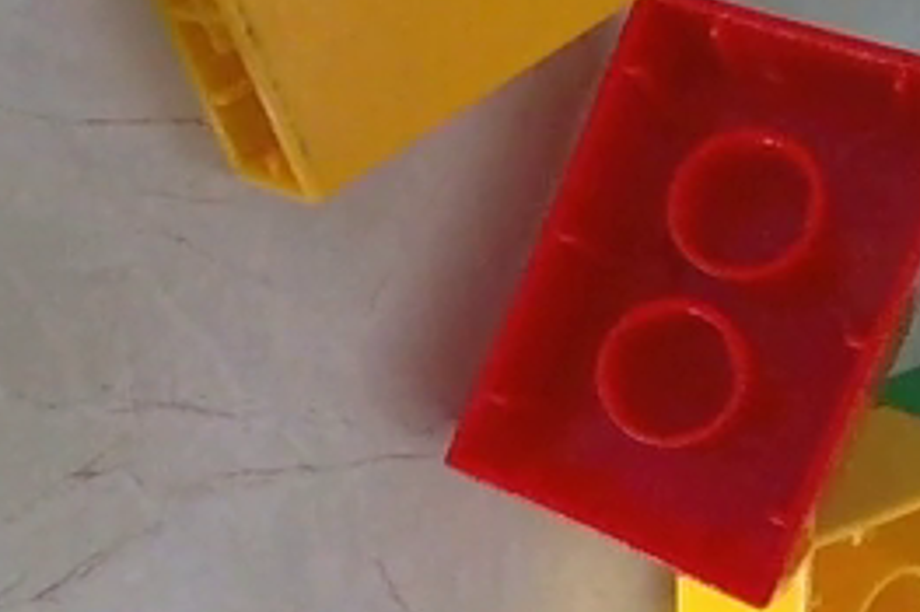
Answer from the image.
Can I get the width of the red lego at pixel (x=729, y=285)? It's about 0.032 m across.
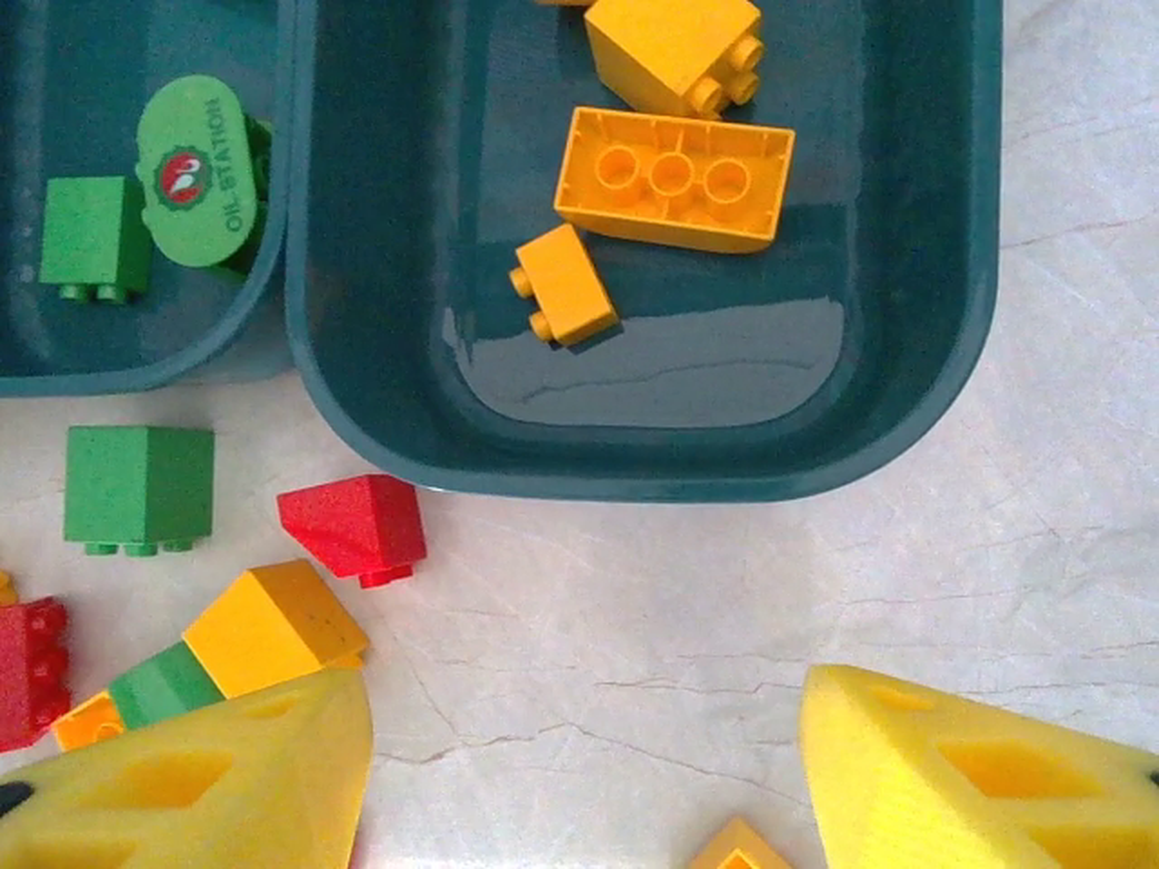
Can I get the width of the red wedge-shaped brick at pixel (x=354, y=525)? It's about 0.038 m across.
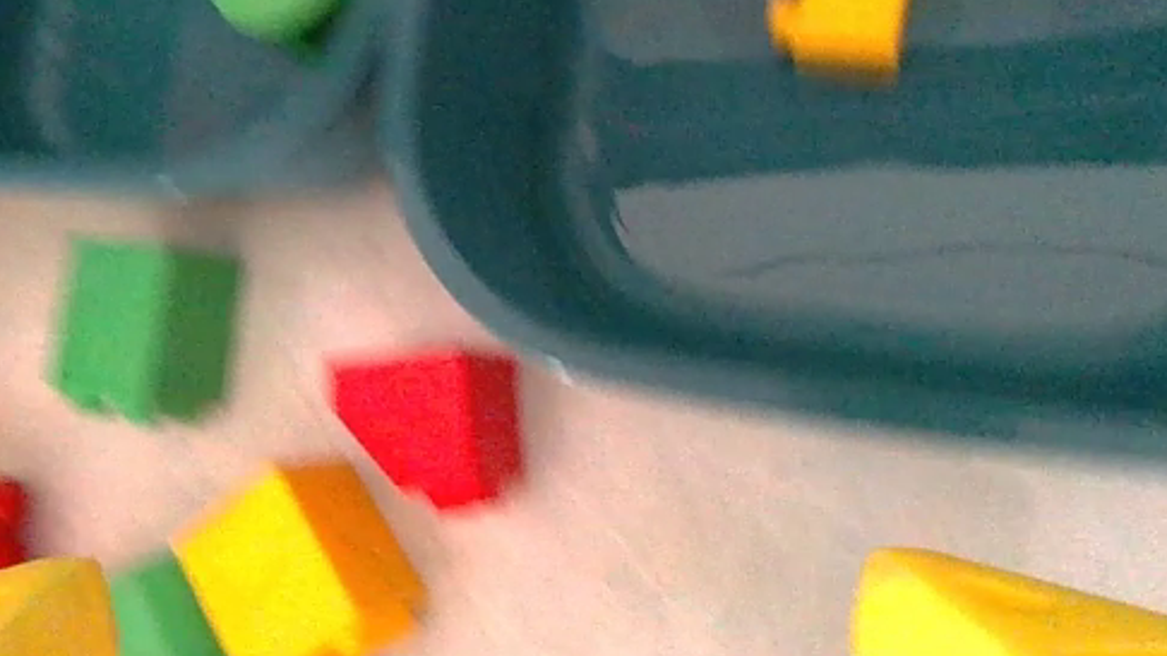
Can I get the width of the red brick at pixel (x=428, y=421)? It's about 0.038 m across.
